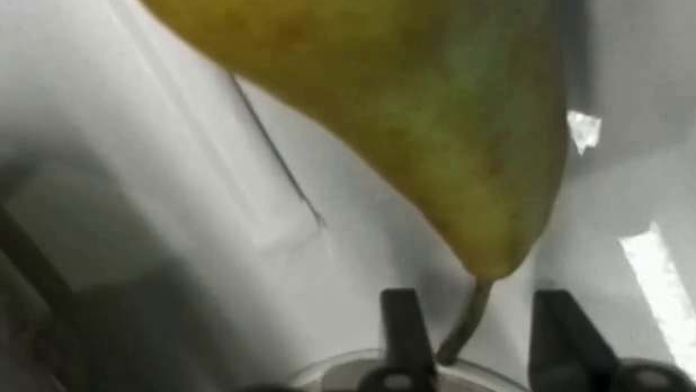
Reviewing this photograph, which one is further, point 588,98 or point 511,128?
point 588,98

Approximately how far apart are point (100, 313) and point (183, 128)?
62mm

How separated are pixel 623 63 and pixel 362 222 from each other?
0.202ft

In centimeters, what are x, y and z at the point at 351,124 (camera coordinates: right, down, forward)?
(0.1, -1.0, 11.9)

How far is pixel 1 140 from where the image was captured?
0.190 metres

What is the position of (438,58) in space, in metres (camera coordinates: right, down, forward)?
(0.012, -0.018, 0.108)

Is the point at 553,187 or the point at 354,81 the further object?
the point at 553,187

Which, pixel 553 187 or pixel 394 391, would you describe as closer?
pixel 394 391

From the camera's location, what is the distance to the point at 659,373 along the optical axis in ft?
0.419

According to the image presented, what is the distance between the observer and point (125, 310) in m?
0.208

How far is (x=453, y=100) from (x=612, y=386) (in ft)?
0.175

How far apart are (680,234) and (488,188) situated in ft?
0.172

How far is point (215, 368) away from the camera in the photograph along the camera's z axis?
0.211 m

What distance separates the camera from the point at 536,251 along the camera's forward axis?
0.173m

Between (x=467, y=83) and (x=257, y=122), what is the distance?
6.7cm

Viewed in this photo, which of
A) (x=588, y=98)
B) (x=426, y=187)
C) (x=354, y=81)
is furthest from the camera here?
(x=588, y=98)

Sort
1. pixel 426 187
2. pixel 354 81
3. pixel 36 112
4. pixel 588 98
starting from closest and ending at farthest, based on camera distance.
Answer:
pixel 354 81 → pixel 426 187 → pixel 588 98 → pixel 36 112

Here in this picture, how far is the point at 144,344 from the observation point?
212mm

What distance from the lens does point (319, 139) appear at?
0.564 feet

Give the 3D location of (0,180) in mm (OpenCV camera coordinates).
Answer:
(-83, -4, 196)

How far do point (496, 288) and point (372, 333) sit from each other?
0.032 m

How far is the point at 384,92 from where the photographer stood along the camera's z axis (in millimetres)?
112

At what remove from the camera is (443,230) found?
145 mm
